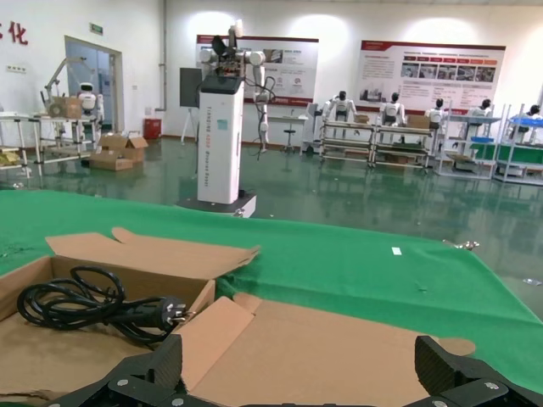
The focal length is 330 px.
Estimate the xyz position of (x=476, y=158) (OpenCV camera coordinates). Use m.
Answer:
(3.299, -0.756, 5.354)

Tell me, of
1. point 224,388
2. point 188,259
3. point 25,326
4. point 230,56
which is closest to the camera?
point 224,388

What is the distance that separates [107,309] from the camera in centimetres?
39.6

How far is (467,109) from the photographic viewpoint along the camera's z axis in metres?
5.808

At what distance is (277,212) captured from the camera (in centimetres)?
340.8

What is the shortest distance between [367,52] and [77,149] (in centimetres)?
509.6

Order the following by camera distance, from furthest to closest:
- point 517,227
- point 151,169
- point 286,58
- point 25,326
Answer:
point 286,58 > point 151,169 > point 517,227 > point 25,326

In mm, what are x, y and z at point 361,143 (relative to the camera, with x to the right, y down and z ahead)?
(1559, -1099, 5909)

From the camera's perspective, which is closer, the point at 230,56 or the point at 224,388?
the point at 224,388

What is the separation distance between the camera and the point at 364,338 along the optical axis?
41.6 centimetres

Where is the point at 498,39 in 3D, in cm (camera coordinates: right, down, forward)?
(376.6, -278.1, 549.6)

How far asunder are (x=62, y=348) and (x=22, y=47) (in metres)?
5.793

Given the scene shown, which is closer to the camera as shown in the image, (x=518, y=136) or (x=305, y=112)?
(x=518, y=136)

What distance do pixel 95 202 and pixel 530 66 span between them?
6.991 metres

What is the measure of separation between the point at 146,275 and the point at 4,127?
534.1cm

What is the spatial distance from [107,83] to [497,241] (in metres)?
6.402

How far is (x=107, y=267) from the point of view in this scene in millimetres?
471

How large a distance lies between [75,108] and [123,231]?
4824 millimetres

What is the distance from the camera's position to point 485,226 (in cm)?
333.3

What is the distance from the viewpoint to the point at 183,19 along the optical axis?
6.427 m

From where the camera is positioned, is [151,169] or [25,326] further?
[151,169]

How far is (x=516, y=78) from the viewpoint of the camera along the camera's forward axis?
18.183 feet

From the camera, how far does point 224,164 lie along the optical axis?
2.568 metres
